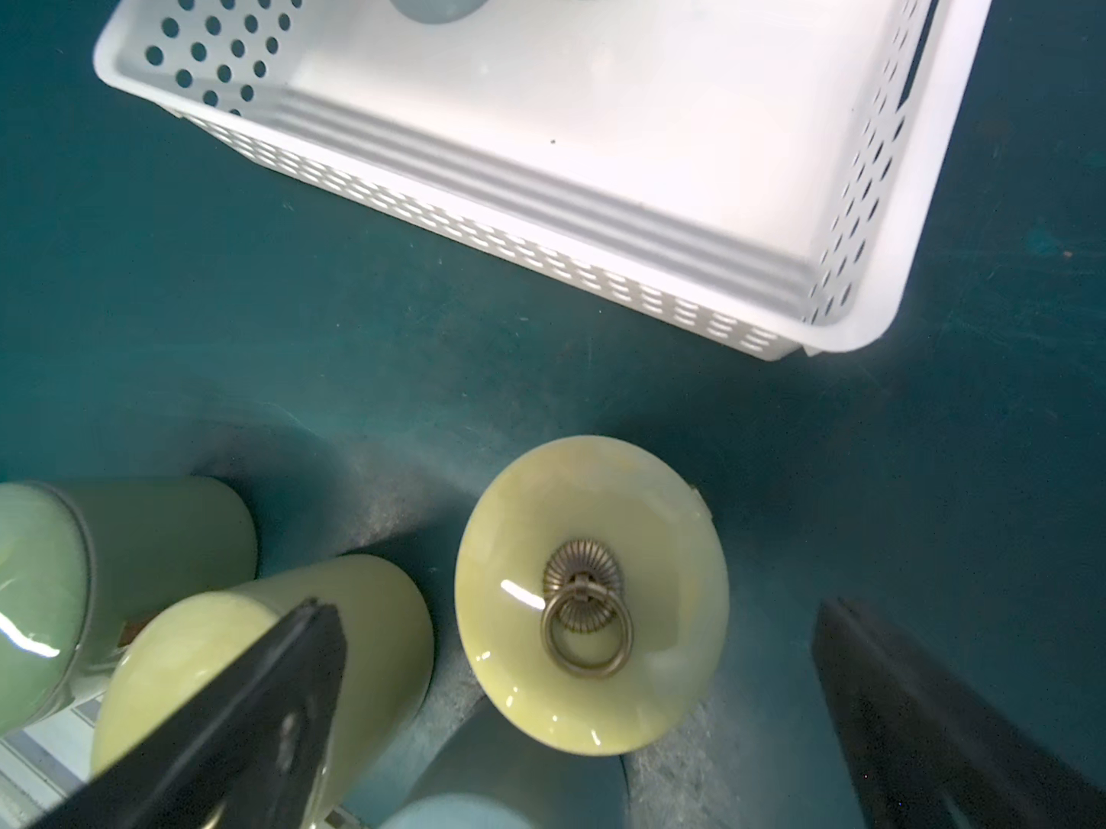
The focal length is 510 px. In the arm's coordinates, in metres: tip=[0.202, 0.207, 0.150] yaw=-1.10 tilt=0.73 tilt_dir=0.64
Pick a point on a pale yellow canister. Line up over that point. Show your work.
Pale yellow canister: pixel (588, 595)
Where the gripper would land: (596, 597)
Gap right in the image ≈ -0.002 m
Gap up in the image ≈ 0.001 m
Image right, in the arm's axes = (cos(yaw), sin(yaw)) = (cos(-1.10), sin(-1.10)) = (0.454, -0.891)
Image up, in the arm's axes = (-sin(yaw), cos(yaw)) = (0.891, 0.454)
Move = gap right * image right + gap up * image up = -0.002 * (0.454, -0.891) + 0.001 * (0.891, 0.454) = (0.000, 0.002) m
Goal = tip + move = (0.202, 0.207) + (0.000, 0.002) = (0.202, 0.209) m
Distance to move = sqrt(0.000^2 + 0.002^2) = 0.002 m
Lined up already (within 0.02 m)? 0.002 < 0.02, so yes
